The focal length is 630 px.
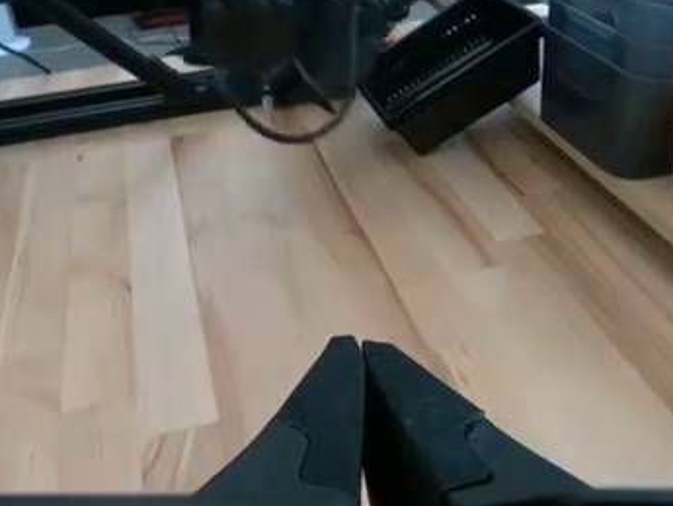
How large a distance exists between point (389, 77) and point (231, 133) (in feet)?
0.563

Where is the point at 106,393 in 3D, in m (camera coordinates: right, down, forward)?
(-0.143, 0.087, 0.384)

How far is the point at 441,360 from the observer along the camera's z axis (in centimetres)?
40.3

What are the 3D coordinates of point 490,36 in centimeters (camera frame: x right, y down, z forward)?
(14.9, -21.1, 62.1)

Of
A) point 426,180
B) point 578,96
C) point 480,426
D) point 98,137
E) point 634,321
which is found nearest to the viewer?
point 480,426

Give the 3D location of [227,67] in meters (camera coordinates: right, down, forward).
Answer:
(-0.071, -0.120, 0.404)

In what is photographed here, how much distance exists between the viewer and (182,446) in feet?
1.160

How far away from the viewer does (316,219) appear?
1.718ft

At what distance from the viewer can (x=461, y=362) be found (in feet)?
1.315

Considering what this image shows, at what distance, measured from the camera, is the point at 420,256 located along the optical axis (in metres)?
0.484

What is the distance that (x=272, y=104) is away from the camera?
0.683 meters

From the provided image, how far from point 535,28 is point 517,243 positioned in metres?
0.185

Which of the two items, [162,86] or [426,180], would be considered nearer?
[426,180]

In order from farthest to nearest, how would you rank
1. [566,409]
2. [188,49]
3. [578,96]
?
1. [188,49]
2. [578,96]
3. [566,409]

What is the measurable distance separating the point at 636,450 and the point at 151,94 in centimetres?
57.6

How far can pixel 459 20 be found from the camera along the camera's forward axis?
25.03 inches

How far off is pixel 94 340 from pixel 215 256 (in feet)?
0.372

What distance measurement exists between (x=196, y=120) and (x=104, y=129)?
9.7 cm

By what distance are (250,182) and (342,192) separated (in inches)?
3.34

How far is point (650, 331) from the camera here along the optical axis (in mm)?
418

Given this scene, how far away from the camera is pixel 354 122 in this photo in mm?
657

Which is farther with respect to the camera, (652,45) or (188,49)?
(188,49)

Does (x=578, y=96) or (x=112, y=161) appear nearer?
(x=578, y=96)
